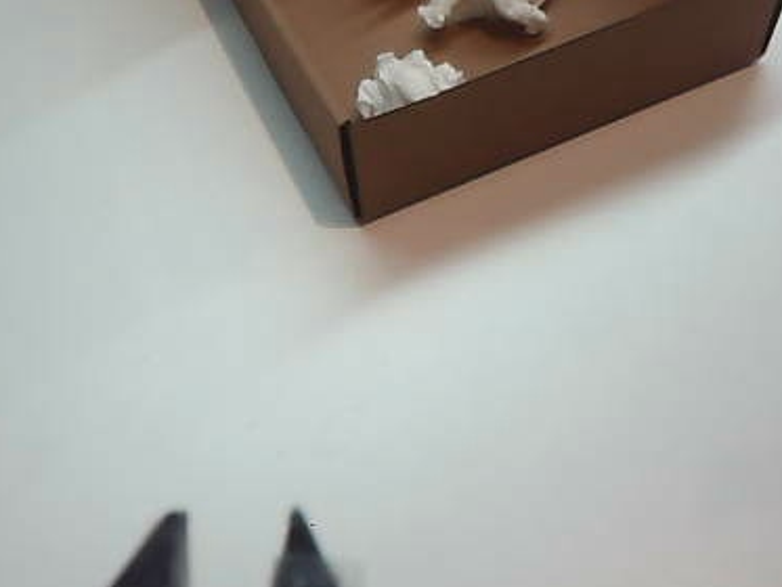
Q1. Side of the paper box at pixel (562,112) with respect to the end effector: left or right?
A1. It's right for the paper box at pixel (562,112).

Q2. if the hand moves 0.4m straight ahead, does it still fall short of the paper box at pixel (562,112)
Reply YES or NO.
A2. NO

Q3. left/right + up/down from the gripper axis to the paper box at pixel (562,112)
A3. Go 0.105m to the right and 0.093m down.

